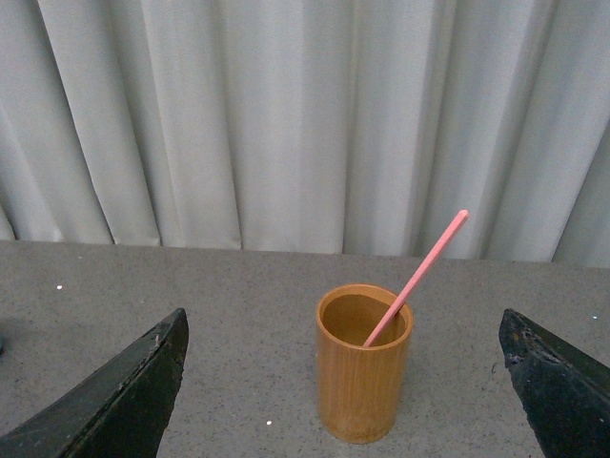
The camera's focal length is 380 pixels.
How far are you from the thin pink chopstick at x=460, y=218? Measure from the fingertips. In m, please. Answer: Roughly 0.227 meters
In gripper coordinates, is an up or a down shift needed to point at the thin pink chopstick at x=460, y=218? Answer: Down
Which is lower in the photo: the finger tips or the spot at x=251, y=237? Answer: The finger tips
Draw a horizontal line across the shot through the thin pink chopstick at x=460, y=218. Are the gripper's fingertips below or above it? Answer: Below
